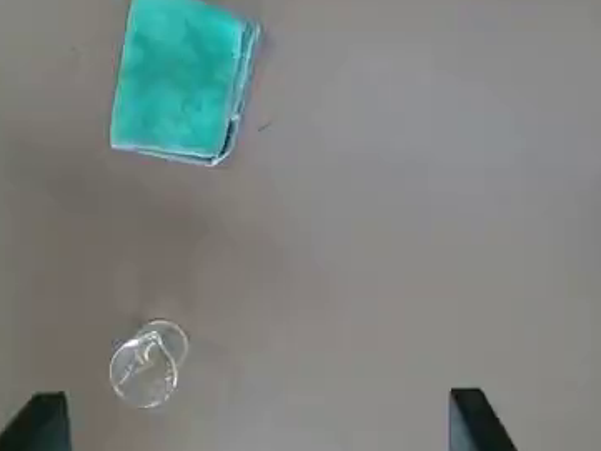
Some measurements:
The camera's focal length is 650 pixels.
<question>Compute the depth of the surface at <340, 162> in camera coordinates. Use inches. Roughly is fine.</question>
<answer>24</answer>
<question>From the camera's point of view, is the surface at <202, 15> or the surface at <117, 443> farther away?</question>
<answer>surface at <117, 443></answer>
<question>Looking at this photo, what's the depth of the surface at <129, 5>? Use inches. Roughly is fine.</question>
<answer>23</answer>
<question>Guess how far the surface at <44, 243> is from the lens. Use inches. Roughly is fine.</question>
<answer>25</answer>
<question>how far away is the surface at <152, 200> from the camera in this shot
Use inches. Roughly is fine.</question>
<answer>24</answer>
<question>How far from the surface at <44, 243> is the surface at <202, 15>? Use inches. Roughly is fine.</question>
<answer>10</answer>
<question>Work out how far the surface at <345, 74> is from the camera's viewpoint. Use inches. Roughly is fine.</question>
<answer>24</answer>
